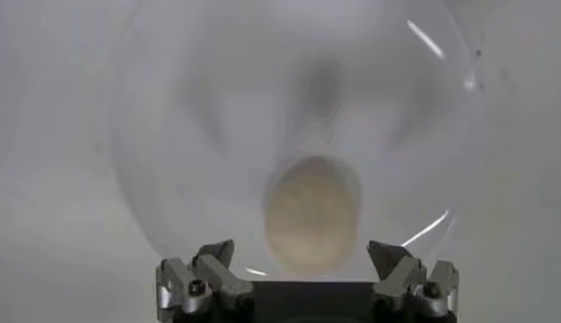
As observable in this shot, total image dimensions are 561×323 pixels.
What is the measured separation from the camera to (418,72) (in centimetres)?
30.5

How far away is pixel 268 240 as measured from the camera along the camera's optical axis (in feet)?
1.012

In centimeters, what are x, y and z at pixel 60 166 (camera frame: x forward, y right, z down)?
(30.4, -18.9, 0.4)

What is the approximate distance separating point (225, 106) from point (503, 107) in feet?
0.836

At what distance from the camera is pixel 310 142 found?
1.015 ft

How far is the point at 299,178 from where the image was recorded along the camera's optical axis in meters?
0.308

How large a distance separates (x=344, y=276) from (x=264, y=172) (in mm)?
116

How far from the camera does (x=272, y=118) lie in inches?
12.05

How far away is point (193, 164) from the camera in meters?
0.302

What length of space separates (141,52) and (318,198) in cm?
19.3

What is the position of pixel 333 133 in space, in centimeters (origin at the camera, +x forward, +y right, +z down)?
(31.1, 4.6, -2.4)

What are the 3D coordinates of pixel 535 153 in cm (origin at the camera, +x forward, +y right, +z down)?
(33.1, 24.3, -0.8)

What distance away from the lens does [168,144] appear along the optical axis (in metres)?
0.298

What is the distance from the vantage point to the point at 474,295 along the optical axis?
33.3cm

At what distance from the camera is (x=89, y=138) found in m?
0.305

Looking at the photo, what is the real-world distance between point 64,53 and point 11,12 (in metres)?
0.054

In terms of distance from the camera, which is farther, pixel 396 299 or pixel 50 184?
pixel 50 184

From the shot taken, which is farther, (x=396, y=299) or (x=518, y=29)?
(x=518, y=29)

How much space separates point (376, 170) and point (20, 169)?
12.11 inches

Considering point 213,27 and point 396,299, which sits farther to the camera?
point 213,27

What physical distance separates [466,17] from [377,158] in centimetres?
15.2
